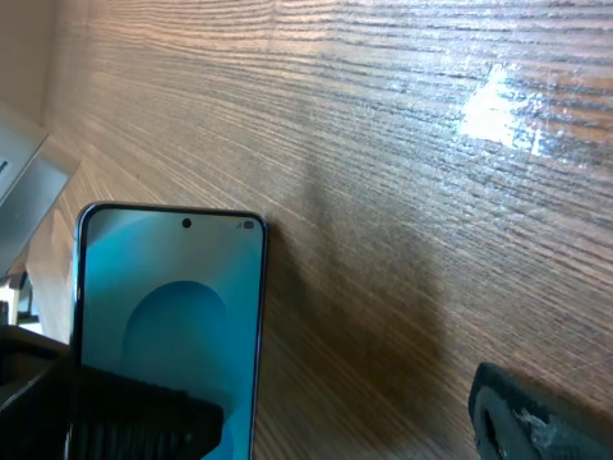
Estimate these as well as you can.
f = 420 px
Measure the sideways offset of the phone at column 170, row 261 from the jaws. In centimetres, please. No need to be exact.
Best guess: 4 centimetres to the left.
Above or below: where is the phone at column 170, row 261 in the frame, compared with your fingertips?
In the frame, the phone at column 170, row 261 is above the fingertips.
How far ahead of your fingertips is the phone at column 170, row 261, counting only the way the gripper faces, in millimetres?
52 millimetres from the fingertips.
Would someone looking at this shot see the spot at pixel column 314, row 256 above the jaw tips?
Yes.
